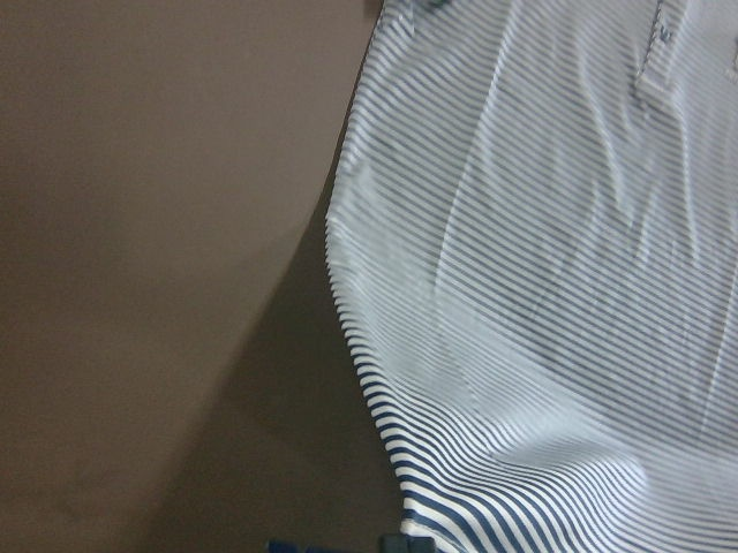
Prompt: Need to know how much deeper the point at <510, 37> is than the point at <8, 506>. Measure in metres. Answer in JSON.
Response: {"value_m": 0.113}

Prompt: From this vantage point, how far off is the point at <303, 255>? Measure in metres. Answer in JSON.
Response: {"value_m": 0.318}

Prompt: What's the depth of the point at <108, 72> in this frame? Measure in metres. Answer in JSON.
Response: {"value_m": 0.285}

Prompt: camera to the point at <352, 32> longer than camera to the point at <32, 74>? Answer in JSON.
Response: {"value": true}

